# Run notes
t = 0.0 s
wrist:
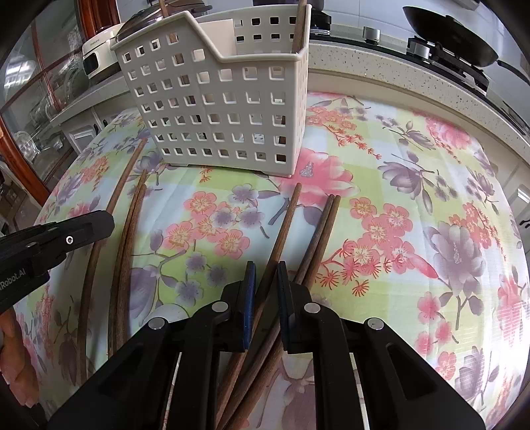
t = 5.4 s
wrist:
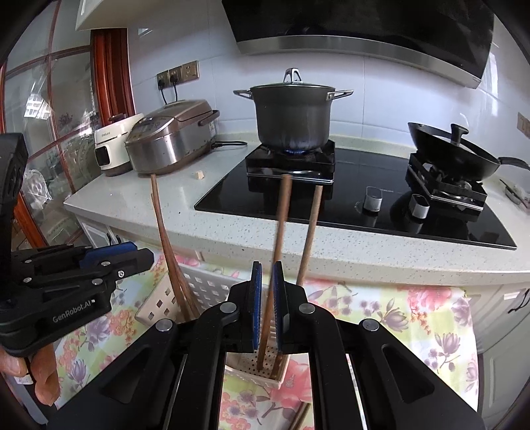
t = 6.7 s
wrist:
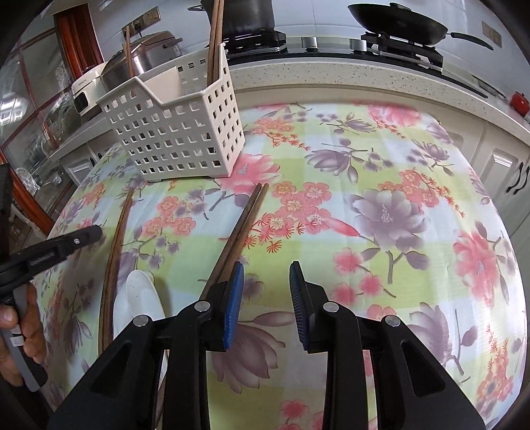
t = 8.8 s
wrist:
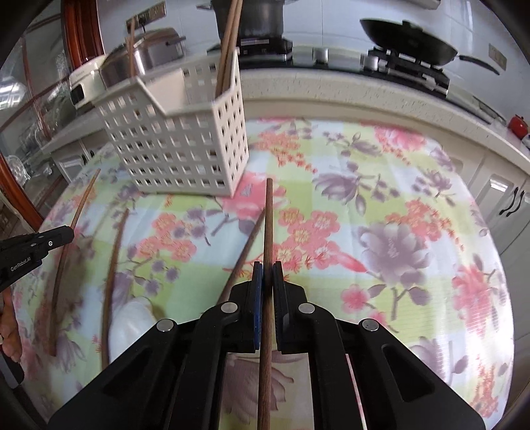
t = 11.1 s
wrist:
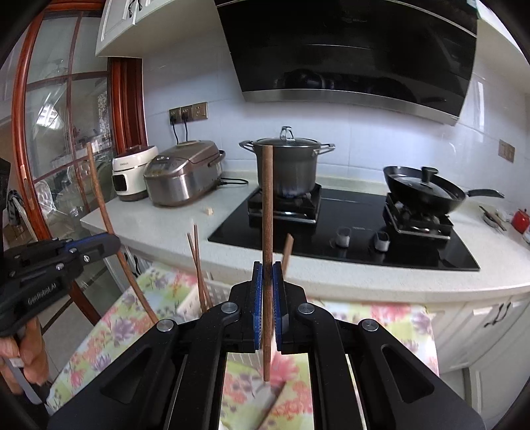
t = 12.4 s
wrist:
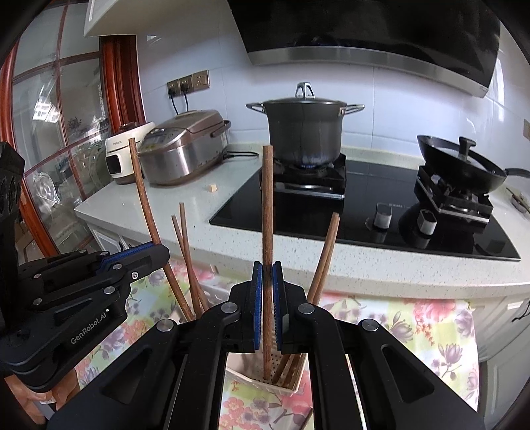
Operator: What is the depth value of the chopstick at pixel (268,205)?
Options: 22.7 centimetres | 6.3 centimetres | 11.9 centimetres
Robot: 11.9 centimetres
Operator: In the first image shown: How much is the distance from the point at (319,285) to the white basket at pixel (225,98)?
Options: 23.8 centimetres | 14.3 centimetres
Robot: 14.3 centimetres
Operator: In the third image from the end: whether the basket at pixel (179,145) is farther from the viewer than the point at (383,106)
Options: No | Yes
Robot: No
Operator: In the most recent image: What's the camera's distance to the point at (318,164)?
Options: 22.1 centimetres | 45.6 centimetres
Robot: 45.6 centimetres
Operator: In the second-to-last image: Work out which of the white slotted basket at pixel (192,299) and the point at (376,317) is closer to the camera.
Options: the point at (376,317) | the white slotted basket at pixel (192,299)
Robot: the white slotted basket at pixel (192,299)
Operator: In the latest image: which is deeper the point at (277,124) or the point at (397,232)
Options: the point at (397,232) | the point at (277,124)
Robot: the point at (277,124)
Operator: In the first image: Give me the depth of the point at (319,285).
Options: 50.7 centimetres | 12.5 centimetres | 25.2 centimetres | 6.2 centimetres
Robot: 12.5 centimetres
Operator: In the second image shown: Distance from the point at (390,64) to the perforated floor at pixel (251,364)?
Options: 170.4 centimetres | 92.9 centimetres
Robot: 92.9 centimetres
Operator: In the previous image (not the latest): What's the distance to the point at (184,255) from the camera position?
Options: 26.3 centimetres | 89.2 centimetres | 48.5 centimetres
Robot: 48.5 centimetres
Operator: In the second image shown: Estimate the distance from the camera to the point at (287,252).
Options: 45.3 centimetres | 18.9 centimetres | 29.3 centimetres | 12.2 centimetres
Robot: 29.3 centimetres
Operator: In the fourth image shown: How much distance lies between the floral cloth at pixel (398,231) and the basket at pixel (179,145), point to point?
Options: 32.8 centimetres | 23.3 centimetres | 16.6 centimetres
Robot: 23.3 centimetres
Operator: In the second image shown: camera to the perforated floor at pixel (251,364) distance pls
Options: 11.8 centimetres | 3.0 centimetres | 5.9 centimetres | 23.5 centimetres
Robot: 23.5 centimetres
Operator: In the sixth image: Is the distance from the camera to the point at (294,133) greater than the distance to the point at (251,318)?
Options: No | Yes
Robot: Yes
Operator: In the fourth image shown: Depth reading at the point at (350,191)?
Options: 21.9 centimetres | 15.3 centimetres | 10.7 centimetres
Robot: 21.9 centimetres
